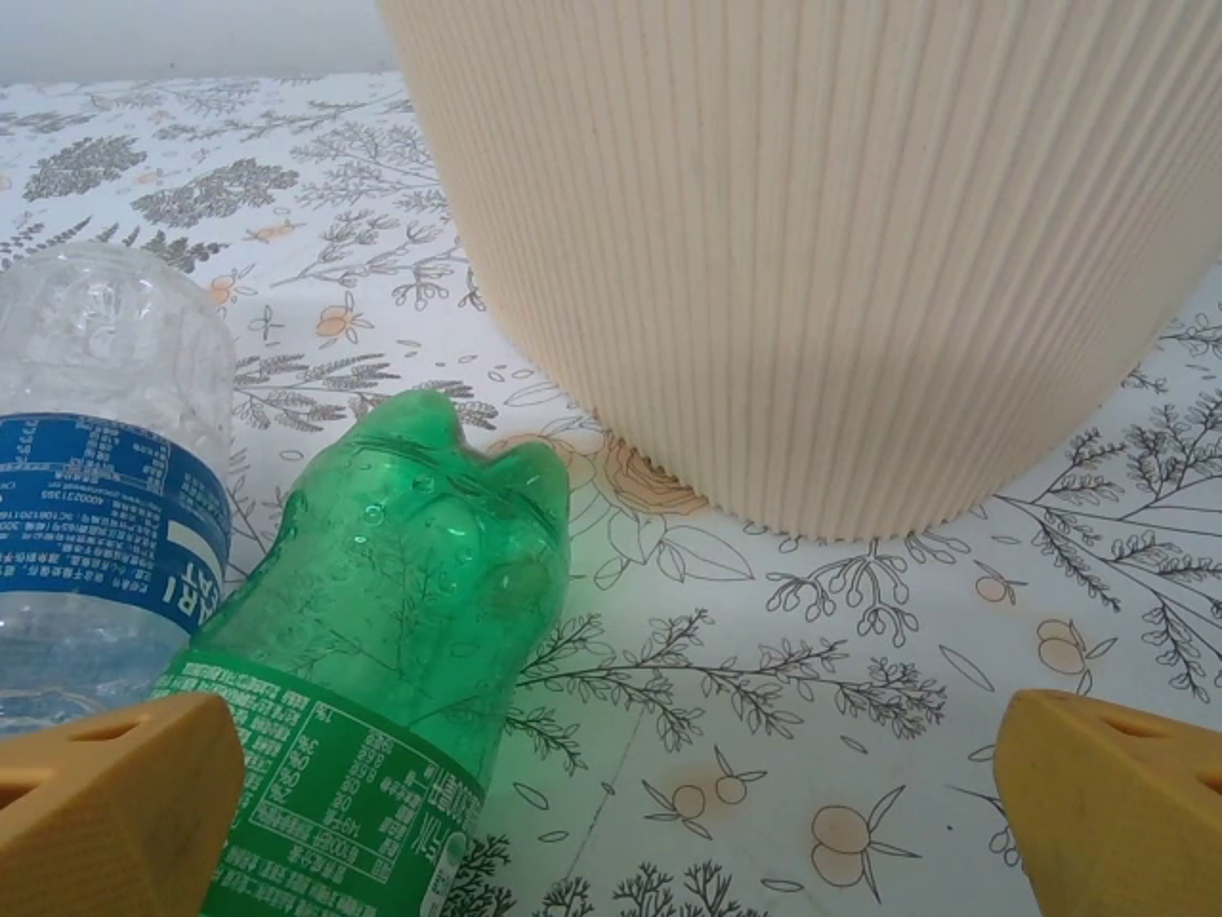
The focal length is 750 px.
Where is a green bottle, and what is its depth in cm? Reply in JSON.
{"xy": [382, 650], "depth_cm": 12.4}
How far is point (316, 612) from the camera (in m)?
0.13
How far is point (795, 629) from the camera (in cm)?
17.8
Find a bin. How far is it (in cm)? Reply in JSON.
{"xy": [821, 249], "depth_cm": 12.5}
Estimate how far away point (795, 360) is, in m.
0.14
